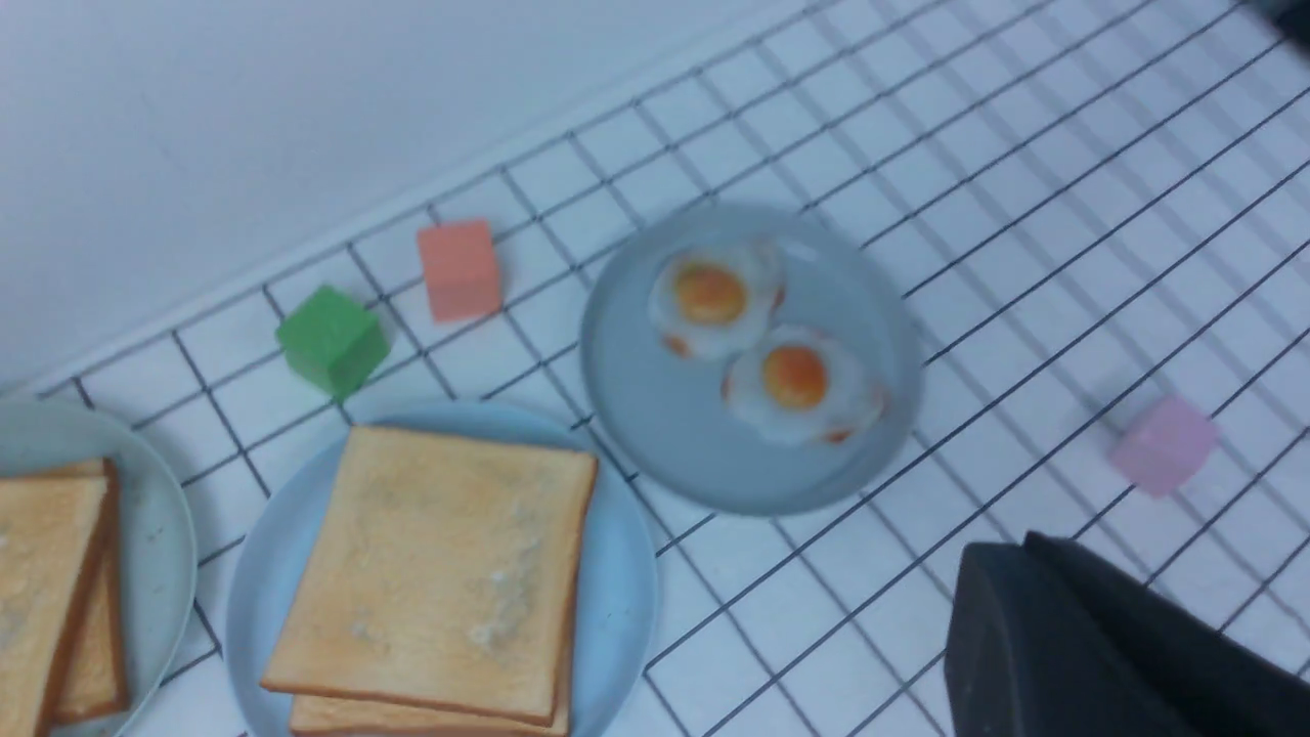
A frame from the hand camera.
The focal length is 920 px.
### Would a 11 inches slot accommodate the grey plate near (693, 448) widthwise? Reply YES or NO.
YES

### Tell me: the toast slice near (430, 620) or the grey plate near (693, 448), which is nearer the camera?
The toast slice

